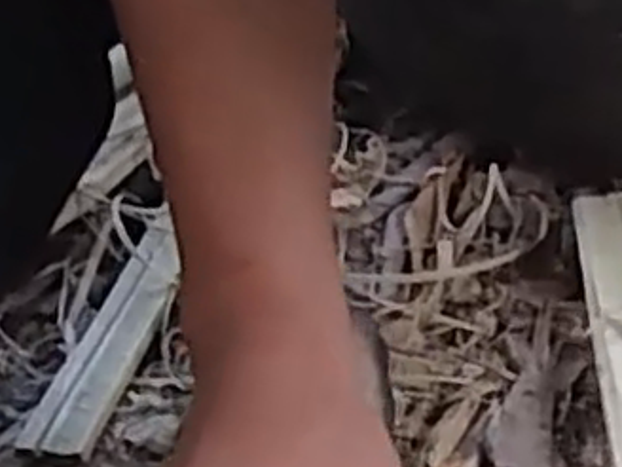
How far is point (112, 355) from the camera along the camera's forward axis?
0.59 m

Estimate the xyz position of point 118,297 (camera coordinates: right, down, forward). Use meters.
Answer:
(-0.096, 0.032, 0.627)

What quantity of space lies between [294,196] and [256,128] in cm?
2.5

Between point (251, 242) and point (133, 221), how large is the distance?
0.940ft

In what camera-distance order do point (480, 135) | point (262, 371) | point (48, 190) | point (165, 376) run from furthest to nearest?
1. point (480, 135)
2. point (165, 376)
3. point (48, 190)
4. point (262, 371)

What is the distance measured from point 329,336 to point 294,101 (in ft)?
0.26

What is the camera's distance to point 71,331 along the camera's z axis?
2.022ft

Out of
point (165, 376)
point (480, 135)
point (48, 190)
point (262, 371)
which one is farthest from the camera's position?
point (480, 135)

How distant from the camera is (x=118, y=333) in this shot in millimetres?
602

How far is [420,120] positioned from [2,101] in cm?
28.6

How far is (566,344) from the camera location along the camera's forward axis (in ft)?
1.77

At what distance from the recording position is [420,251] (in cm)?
62.9

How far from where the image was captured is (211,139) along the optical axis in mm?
392

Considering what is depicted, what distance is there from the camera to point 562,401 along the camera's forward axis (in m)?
0.53

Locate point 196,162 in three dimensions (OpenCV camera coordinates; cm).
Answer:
(-3.6, -2.3, 39.3)

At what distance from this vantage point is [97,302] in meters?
0.64

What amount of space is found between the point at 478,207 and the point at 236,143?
280 mm

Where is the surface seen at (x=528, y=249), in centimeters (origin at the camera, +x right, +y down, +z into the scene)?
(10.9, 0.8, 60.9)

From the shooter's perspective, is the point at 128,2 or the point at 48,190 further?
the point at 48,190

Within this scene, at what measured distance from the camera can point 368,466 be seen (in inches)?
14.10

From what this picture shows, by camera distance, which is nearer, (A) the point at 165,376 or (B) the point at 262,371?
(B) the point at 262,371

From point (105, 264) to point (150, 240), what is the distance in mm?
27

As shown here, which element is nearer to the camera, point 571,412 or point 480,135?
point 571,412
